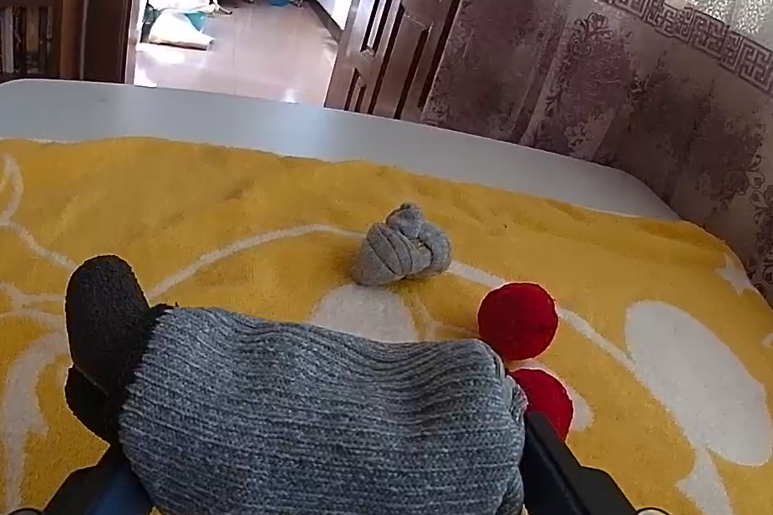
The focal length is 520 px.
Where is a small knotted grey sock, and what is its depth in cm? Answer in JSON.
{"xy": [400, 244], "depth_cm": 26.2}
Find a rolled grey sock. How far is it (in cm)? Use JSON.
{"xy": [323, 426], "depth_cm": 8.7}
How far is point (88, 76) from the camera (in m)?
1.424
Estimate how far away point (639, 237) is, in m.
0.423
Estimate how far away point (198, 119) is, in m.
0.418
